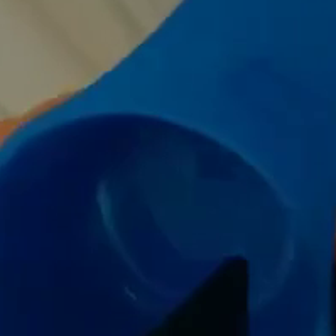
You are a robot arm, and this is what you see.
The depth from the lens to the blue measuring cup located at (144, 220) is 14.1 centimetres.
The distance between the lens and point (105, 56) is 16.3 centimetres.
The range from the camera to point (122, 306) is 13.8 centimetres.
